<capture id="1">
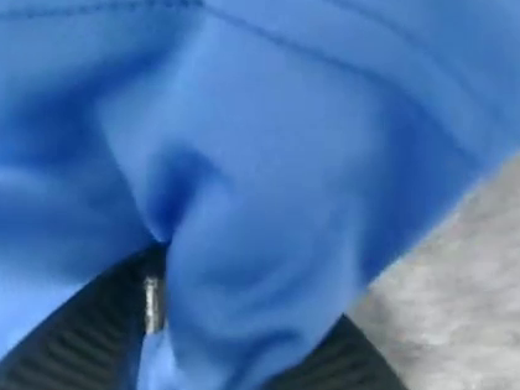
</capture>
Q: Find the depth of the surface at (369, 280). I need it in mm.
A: 109
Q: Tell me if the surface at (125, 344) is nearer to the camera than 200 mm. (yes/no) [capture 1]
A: yes
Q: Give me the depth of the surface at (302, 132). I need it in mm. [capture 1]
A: 95
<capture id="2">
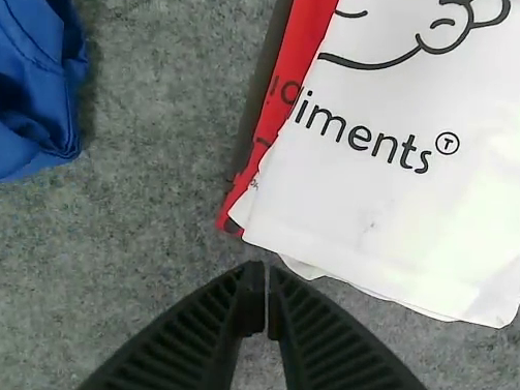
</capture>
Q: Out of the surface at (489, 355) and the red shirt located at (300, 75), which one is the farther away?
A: surface at (489, 355)
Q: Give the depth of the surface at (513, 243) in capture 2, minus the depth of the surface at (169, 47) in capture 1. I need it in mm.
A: 131
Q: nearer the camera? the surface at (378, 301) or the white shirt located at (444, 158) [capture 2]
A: white shirt located at (444, 158)
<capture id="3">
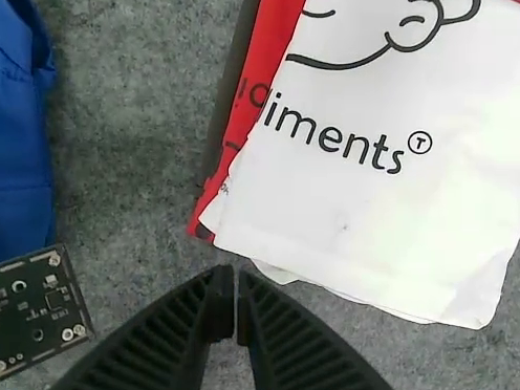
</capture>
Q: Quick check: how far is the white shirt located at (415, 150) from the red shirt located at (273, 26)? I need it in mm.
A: 96
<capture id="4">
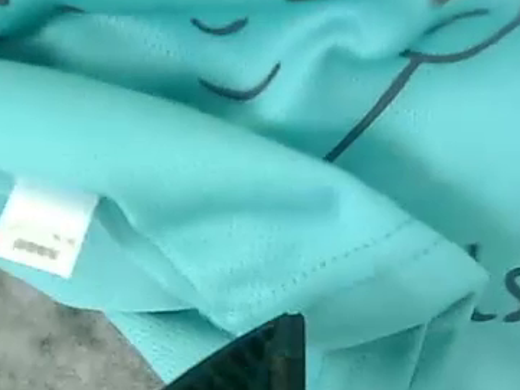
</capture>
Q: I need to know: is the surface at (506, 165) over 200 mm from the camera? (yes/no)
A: no
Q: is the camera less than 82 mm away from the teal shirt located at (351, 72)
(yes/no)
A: no
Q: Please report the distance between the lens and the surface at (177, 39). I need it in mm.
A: 131
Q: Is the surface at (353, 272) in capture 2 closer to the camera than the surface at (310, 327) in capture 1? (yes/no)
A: no
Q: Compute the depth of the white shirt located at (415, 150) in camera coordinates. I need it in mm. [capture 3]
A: 235
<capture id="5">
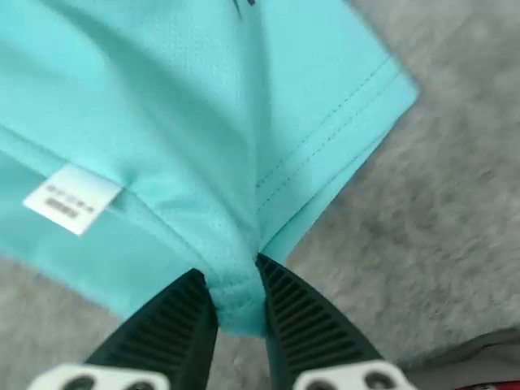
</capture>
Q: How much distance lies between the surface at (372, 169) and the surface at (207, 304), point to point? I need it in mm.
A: 98
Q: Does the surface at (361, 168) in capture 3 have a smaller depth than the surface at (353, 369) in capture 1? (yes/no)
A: no
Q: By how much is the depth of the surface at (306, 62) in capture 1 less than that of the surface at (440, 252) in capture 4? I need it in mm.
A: 33
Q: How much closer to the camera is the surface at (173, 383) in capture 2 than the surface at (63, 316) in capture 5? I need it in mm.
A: 85
